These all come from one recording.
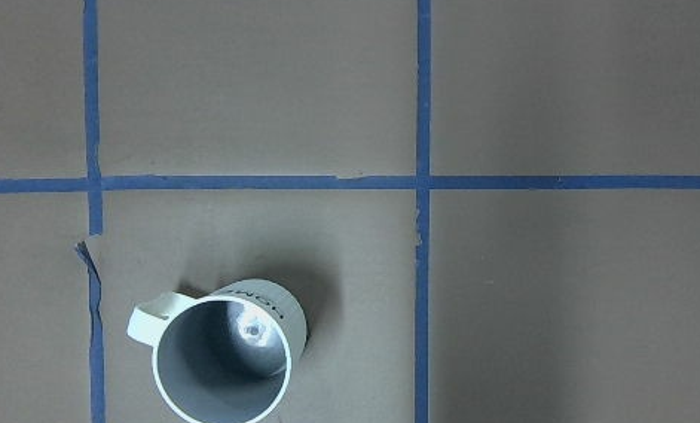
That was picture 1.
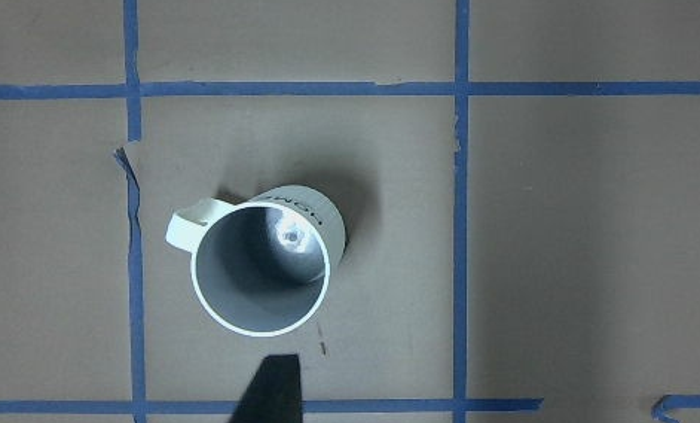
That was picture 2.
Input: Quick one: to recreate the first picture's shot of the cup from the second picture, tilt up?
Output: yes
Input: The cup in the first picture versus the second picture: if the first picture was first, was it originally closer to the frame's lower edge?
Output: yes
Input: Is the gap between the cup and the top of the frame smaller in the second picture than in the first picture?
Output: yes
